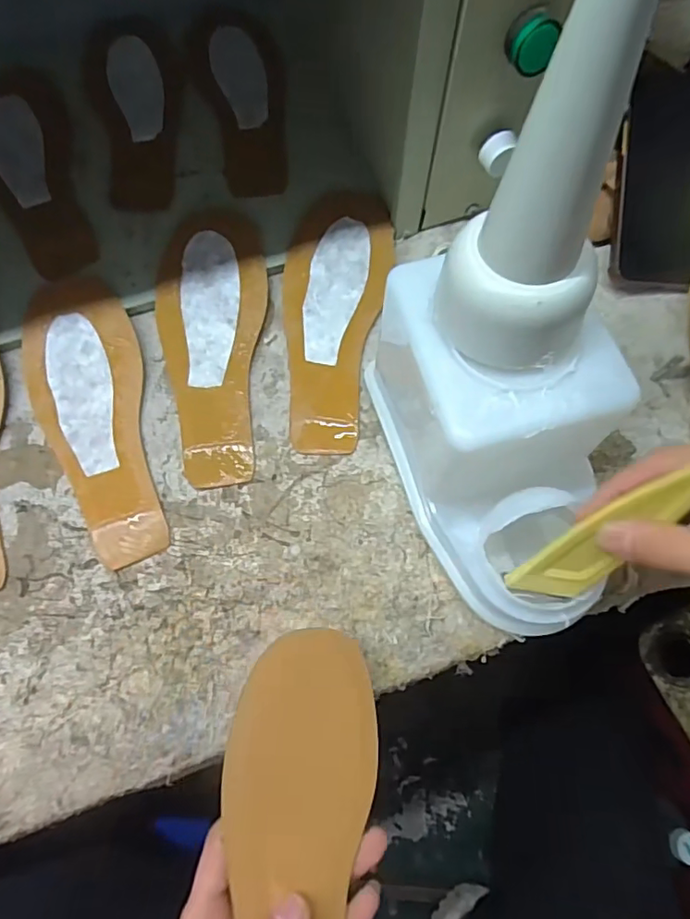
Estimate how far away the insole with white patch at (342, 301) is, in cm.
40.3
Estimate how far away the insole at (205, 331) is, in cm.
39.7
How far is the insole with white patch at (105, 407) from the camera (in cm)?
38.2
